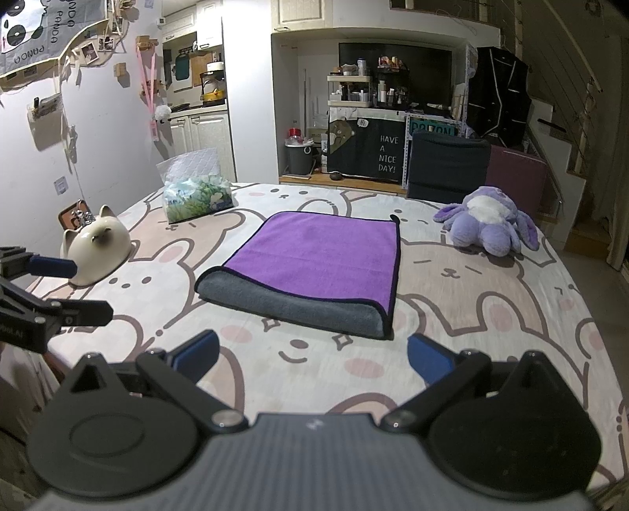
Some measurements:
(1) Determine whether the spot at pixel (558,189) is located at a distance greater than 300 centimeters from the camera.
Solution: Nope
